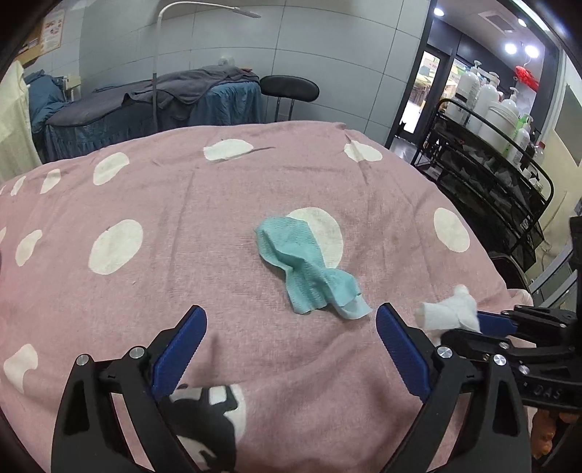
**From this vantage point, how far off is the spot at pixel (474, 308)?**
11.6cm

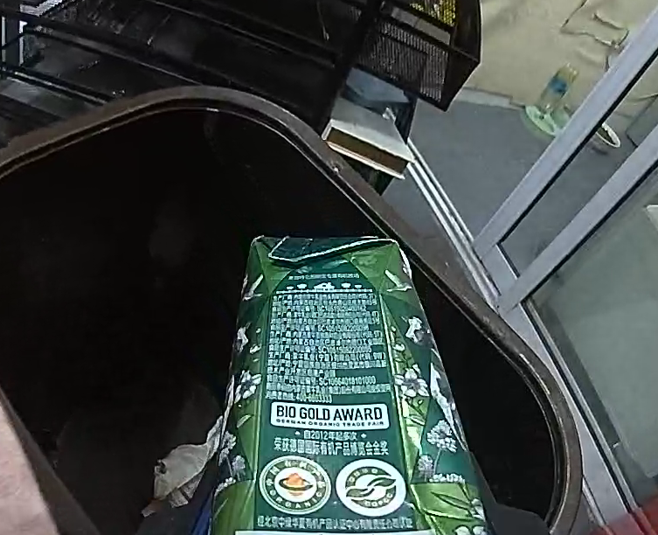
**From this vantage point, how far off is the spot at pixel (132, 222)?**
31.5cm

